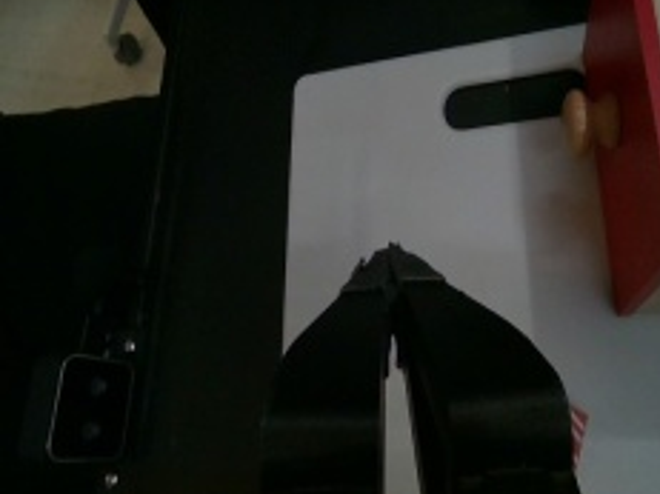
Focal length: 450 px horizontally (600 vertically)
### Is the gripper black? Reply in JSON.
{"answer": "yes"}

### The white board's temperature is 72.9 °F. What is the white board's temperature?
72.9 °F

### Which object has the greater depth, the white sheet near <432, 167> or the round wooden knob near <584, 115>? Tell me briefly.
The white sheet is further away.

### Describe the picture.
A black gripper reaches over a white board with a slot-shaped cutout, beside a red panel with a wooden knob, on a dark surface.

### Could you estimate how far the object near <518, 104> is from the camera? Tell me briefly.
0.266 metres or so.

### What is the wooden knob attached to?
The red panel

